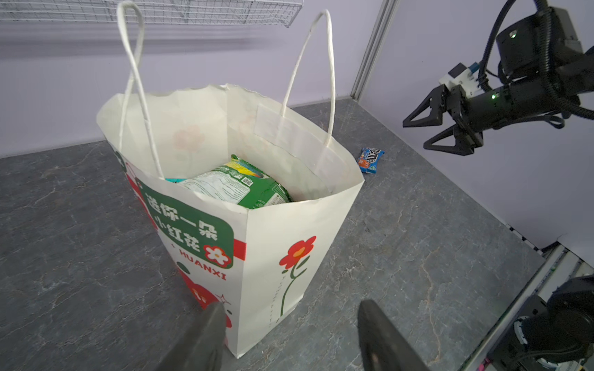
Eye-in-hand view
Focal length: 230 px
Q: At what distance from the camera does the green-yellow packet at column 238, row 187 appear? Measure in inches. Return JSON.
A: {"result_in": 10.3}
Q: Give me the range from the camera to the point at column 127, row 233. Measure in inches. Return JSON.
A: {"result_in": 16.0}
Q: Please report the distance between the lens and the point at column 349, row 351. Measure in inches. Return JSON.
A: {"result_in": 14.2}
